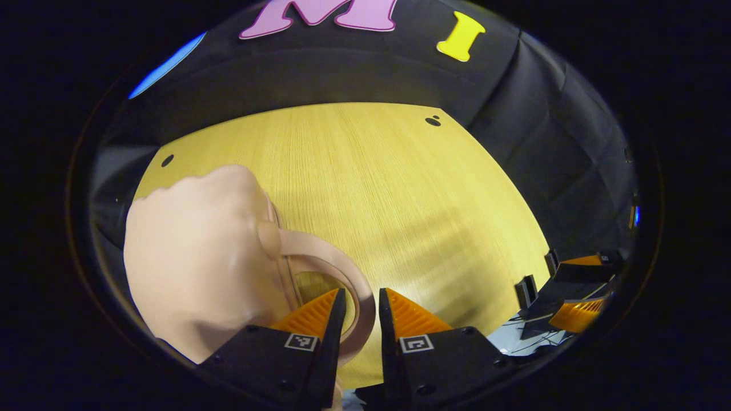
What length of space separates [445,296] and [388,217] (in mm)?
173

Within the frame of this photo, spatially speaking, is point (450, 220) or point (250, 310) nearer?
point (250, 310)

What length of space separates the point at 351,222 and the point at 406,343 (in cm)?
23.1

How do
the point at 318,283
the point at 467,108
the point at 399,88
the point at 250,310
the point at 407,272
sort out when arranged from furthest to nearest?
1. the point at 467,108
2. the point at 399,88
3. the point at 407,272
4. the point at 318,283
5. the point at 250,310

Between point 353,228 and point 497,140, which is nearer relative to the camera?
point 353,228

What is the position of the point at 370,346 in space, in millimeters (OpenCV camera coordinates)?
(1, 207, 180)

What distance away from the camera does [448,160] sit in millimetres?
416

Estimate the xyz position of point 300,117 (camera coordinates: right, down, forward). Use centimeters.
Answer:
(-19.4, -29.2, 43.0)

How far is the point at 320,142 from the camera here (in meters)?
0.381

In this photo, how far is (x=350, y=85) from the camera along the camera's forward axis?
42.5cm

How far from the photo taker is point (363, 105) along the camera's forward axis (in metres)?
0.505

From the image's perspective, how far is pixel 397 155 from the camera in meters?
0.390

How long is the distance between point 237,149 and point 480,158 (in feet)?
2.176

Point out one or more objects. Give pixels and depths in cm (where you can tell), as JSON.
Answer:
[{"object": "suitcase", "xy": [194, 256]}, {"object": "wooden table", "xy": [400, 189], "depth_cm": 33.6}]

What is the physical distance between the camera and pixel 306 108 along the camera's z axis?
1.506 feet

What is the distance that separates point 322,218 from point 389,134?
304 millimetres

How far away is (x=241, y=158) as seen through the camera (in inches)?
13.03

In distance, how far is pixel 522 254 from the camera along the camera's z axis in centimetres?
30.3
